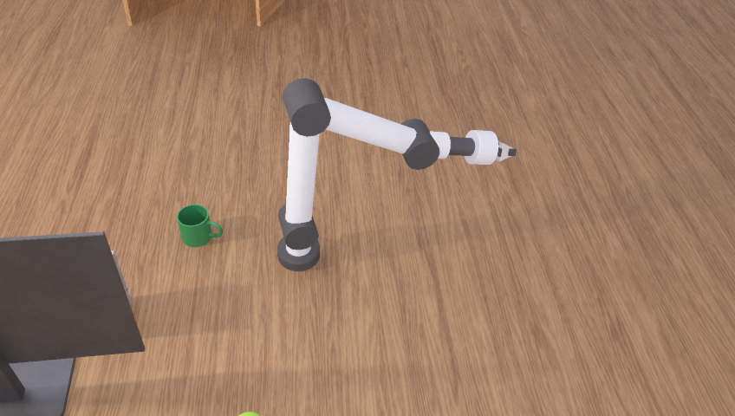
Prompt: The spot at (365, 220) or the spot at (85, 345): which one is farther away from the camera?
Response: The spot at (365, 220).

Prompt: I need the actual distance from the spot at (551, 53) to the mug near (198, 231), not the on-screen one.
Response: 1.52 metres.

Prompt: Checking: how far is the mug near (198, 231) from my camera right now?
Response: 1.49 metres.

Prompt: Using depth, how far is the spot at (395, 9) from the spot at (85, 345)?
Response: 1.81 metres.

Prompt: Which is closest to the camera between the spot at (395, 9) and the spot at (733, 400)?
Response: The spot at (733, 400).

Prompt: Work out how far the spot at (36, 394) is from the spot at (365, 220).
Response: 0.84 metres.

